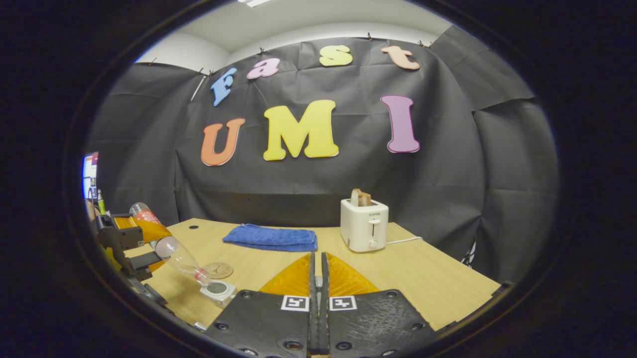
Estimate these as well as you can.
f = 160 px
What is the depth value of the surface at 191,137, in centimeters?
77.0 centimeters
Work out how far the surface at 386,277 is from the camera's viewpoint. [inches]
11.2 inches
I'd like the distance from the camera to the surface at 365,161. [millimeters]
611 millimeters
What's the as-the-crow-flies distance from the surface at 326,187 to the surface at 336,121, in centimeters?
32.6 centimeters
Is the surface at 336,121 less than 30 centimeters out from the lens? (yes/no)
no
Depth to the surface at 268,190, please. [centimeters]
68.5 centimeters
